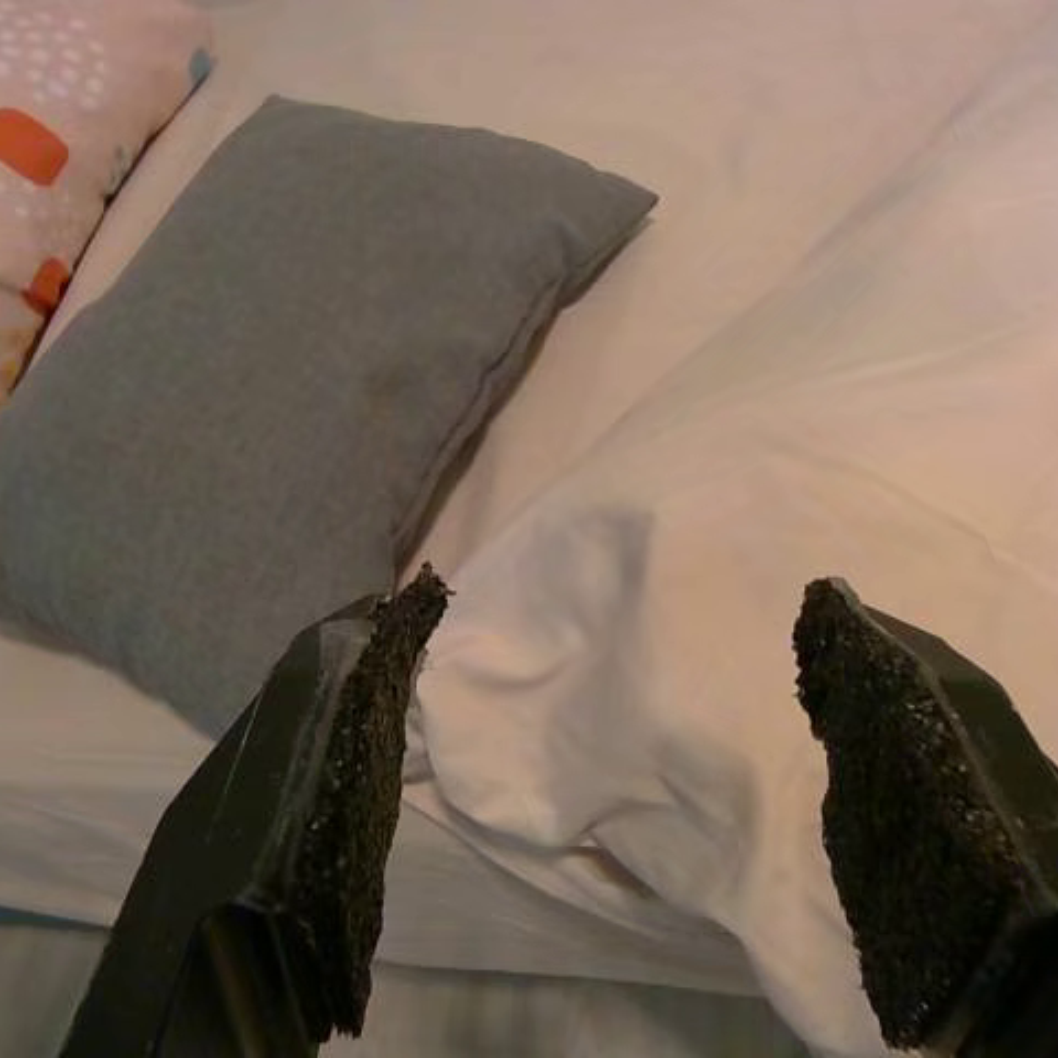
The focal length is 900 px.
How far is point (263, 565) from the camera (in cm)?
38.7
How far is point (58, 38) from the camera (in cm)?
74.4
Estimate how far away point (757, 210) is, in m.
0.57
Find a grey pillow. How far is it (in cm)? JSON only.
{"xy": [221, 457], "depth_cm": 40.5}
